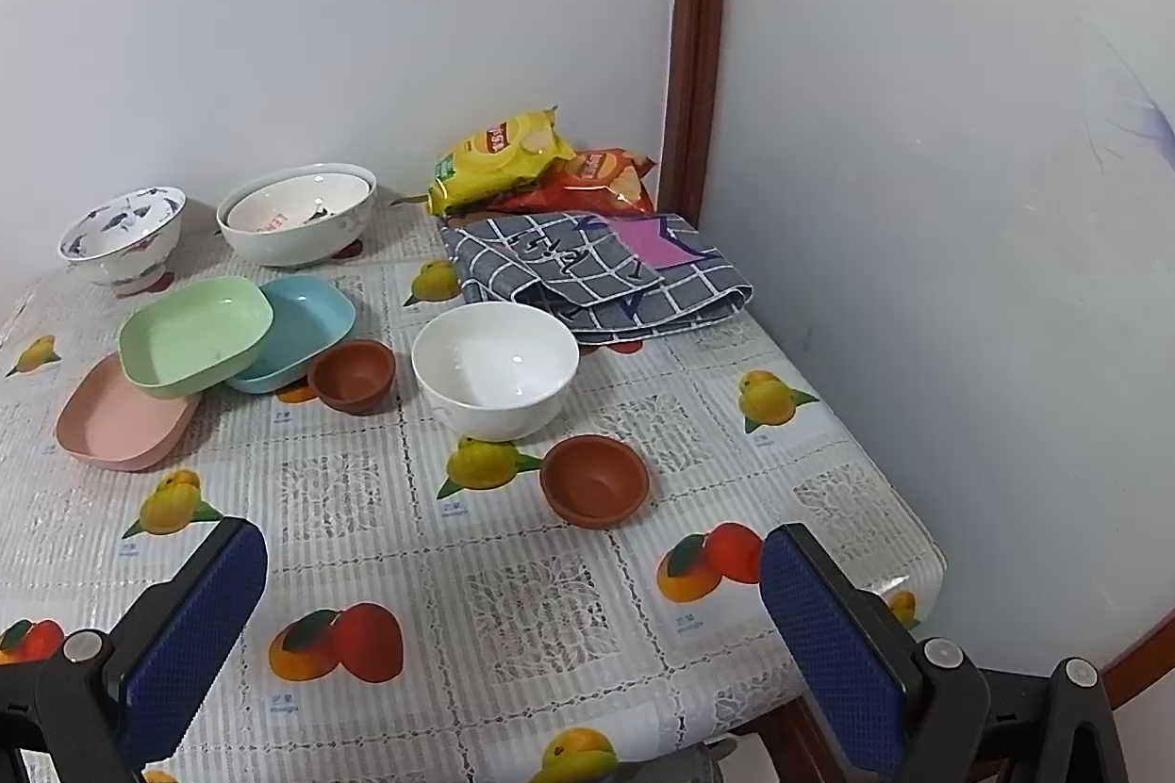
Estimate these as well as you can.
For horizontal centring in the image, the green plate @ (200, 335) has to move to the right.
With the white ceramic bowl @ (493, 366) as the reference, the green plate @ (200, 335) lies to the left in the picture.
